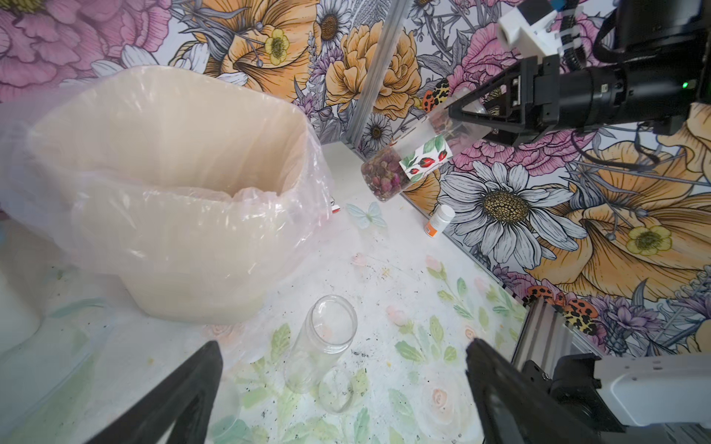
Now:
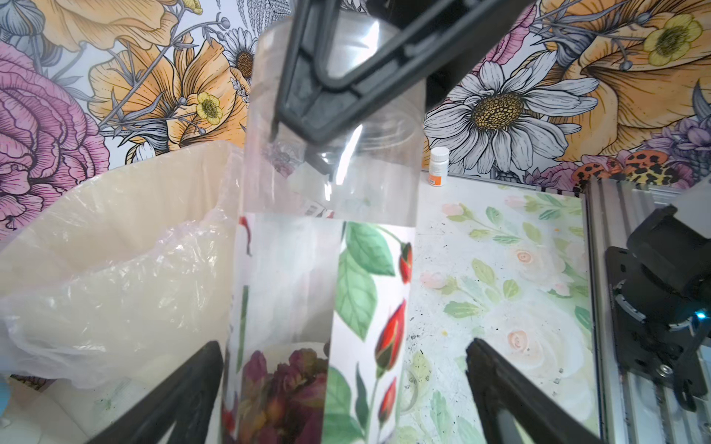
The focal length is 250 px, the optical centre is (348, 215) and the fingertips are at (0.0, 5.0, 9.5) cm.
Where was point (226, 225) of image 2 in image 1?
[295, 211]
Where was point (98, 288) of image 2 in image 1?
[172, 209]
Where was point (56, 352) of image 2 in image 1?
[99, 239]
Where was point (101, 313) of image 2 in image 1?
[162, 231]
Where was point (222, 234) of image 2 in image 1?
[291, 219]
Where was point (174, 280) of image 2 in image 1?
[242, 239]
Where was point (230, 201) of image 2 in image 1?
[305, 189]
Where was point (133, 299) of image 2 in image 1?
[199, 236]
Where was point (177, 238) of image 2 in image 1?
[260, 205]
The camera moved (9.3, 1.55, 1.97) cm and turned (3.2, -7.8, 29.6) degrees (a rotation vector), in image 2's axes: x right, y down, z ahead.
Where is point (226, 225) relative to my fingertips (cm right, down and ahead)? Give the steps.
Same point in image 1: (295, 211)
Lens distortion: small
Corrected for the turn = (295, 211) rotated by (-3.2, 7.8, -29.6) degrees = (337, 242)
Shift in x = 337 - 226 = 111 px
Pixels from centre = 337 - 348 = -11 px
Depth = (focal length * move right - pixels from centre * move ahead) / shift = (250 * 9.3 - (-11) * 1.97) / 111 = (2325 - (-21.67)) / 111 = 2346.67 / 111 = 21.1 cm
Right of the camera = (x - centre x) * depth / focal length = (226 - 348) * 21.1 / 250 = -10.3 cm
Down from the camera = (y - centre y) * depth / focal length = (225 - 215) * 21.1 / 250 = 0.8 cm
From the fingertips = (right, down, depth) - fingertips = (-10.3, 0.8, 21.1) - (0.0, 5.0, 9.5) = (-10.3, -4.2, 11.6) cm
Between the fingers? no
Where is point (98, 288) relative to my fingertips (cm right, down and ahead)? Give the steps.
Same point in image 1: (172, 209)
Lens distortion: small
Corrected for the turn = (172, 209) rotated by (-3.2, 7.8, -29.6) degrees = (238, 296)
Shift in x = 238 - 98 = 140 px
Pixels from centre = 238 - 348 = -110 px
Depth = (focal length * move right - pixels from centre * move ahead) / shift = (250 * 9.3 - (-110) * 1.97) / 140 = (2325 - (-216.7)) / 140 = 2541.7 / 140 = 18.2 cm
Right of the camera ≈ -18.2 cm
Down from the camera ≈ 5.0 cm
From the fingertips = (right, down, depth) - fingertips = (-18.2, 5.0, 18.2) - (0.0, 5.0, 9.5) = (-18.2, 0.0, 8.7) cm
Between the fingers? no
